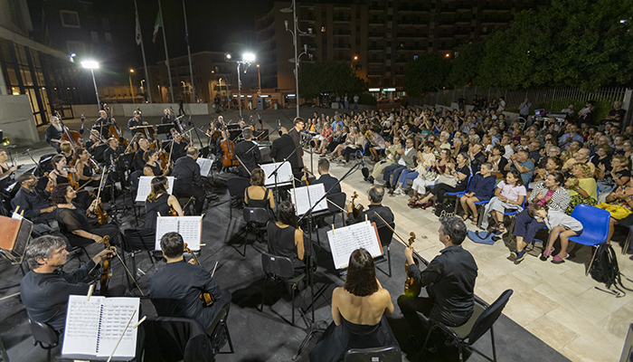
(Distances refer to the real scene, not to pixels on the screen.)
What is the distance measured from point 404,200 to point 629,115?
9599 millimetres

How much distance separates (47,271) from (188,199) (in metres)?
3.26

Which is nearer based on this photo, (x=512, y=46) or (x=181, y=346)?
(x=181, y=346)

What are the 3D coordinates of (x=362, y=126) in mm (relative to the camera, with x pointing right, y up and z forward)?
(1600, 1917, 10750)

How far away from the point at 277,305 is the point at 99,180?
535 cm

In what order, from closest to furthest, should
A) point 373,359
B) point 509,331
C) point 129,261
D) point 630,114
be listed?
point 373,359 < point 509,331 < point 129,261 < point 630,114

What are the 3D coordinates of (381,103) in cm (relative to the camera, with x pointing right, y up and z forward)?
(898, 1073, 4259)

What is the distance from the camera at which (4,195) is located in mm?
5484

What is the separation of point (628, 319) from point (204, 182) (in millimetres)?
8487

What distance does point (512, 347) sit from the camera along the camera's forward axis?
3.18 meters

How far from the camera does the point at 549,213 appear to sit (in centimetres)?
462

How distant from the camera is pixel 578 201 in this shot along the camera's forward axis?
15.7ft

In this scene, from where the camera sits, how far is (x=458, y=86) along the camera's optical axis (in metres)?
22.5

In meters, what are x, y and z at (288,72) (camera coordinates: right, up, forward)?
(-4.11, 15.58, 44.25)

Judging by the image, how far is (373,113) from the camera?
596 inches

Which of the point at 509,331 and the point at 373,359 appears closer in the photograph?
the point at 373,359

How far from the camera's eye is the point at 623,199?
481 centimetres

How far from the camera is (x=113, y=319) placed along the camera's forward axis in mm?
2295

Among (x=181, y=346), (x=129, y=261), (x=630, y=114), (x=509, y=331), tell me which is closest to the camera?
(x=181, y=346)

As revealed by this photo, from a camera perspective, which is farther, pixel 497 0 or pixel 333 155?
pixel 497 0

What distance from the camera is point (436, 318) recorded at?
115 inches

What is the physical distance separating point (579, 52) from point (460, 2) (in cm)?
4085

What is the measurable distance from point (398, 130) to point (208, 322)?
945 centimetres
